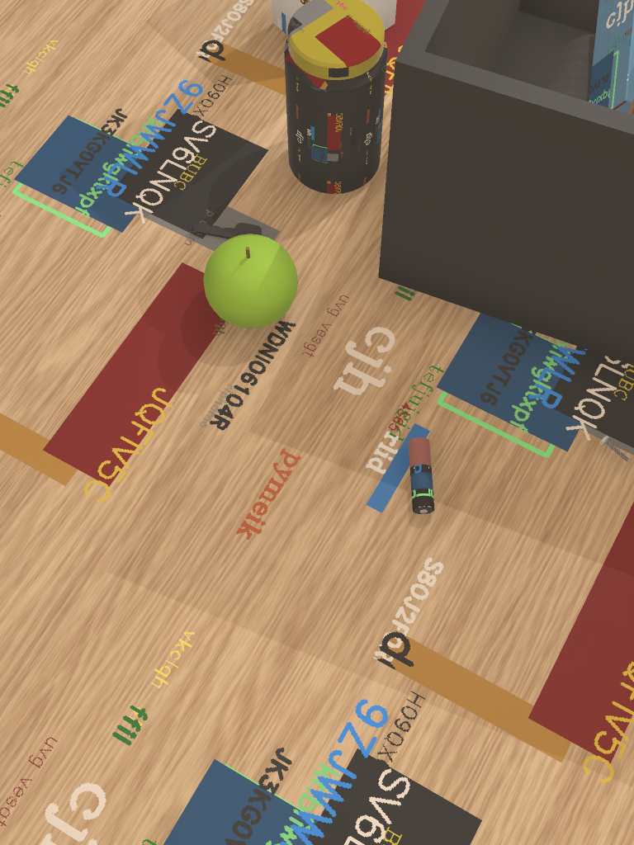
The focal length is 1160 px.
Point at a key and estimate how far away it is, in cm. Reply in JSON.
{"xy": [227, 231], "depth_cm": 86.3}
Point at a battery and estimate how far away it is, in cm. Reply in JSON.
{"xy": [421, 475], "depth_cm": 76.4}
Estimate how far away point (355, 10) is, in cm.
77.9
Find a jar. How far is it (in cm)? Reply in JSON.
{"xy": [335, 94], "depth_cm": 77.7}
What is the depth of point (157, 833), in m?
0.680
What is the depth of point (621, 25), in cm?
79.2
